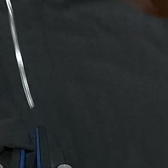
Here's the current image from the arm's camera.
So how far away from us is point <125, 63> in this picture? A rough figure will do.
~21 centimetres
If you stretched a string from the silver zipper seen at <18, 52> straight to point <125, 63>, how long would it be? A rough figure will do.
~12 centimetres
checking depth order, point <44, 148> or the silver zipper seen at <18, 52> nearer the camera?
point <44, 148>
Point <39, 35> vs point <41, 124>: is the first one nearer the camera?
no
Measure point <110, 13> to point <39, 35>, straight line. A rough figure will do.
~11 centimetres
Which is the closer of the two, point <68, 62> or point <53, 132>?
point <53, 132>
